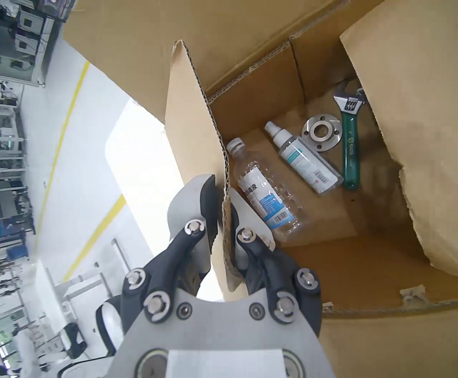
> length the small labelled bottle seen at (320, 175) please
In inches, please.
5.3
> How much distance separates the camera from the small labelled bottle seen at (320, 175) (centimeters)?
23.4
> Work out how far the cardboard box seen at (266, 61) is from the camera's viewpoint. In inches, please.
5.9
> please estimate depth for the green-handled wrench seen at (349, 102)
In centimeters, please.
21.7
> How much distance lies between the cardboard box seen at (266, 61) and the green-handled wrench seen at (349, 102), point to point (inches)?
5.7
